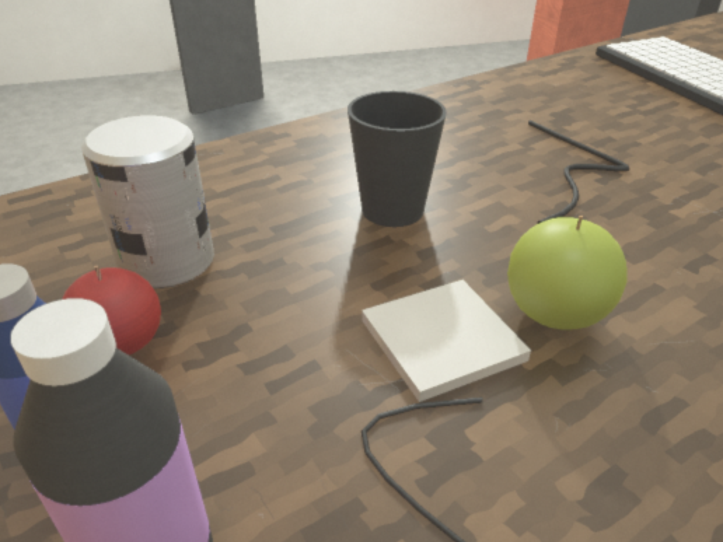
Prompt: Which is nearer to us in this shot, the can @ (150, 198) or the cup @ (395, 153)? Reply in plain English.
Response: The nearer one is the can.

Prompt: Can you tell me which is farther away, pixel (69, 181) or the tile @ (443, 339)? Reply in plain English.
Response: Probably pixel (69, 181).

Prompt: ok so pixel (191, 392) and pixel (350, 504), which one is further away from the camera in this shot
Reply in plain English.
Response: It's pixel (191, 392).

Prompt: Give me the range from the camera to pixel (552, 325). Answer in mm. Reply in plain English.
Response: I'd estimate 422 mm.

Prompt: Checking: how far is pixel (170, 495) from my camera right now, in mm? Reply in plain English.
Response: That's 252 mm.

Prompt: Along the viewing direction, how far away is pixel (81, 195), in mm? Reply in plain English.
Response: Its depth is about 589 mm.

Prompt: Could you tell me how far apart the cup @ (395, 153) and the tile @ (443, 339) really are, in mm? Reply in plain English.
Response: Around 162 mm.

